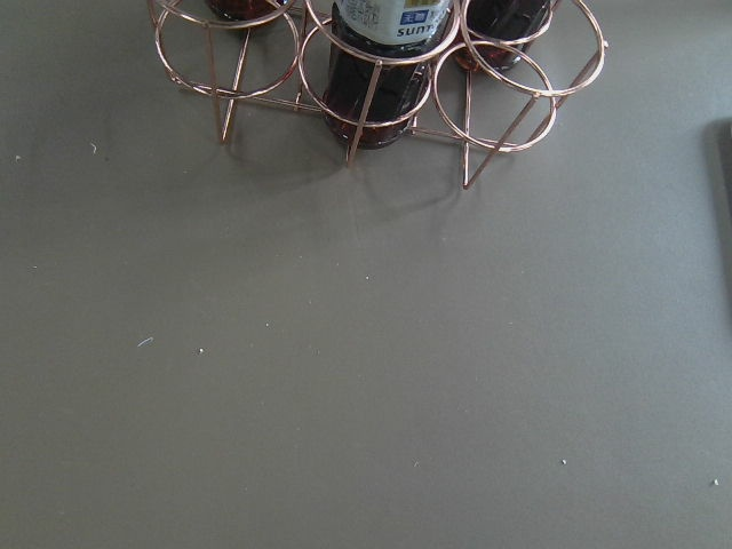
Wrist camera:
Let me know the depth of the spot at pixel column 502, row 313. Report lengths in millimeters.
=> about 373 millimeters
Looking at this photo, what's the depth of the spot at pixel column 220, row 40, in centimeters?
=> about 39.8 centimeters
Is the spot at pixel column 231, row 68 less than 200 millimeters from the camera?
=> no
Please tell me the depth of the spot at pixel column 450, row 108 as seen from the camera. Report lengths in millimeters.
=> about 416 millimeters
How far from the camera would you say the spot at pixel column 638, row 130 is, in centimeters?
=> about 44.5 centimeters
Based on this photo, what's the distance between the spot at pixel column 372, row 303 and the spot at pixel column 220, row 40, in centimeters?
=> about 22.9 centimeters
